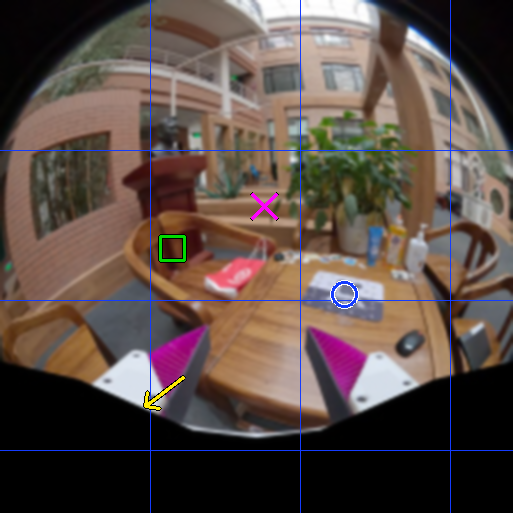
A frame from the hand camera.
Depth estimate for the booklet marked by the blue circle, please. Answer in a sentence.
That's 58 centimeters.
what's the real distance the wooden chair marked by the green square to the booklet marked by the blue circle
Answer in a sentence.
The distance is about 97 centimeters.
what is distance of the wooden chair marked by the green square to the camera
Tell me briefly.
Estimated at 113 centimeters.
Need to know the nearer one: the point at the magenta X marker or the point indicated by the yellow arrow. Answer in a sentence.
The point indicated by the yellow arrow is nearer the lens.
